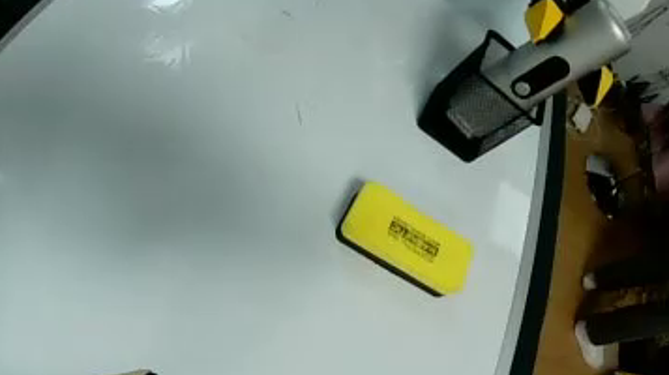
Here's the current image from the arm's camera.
The length of the yellow eraser is about 110 millimetres.
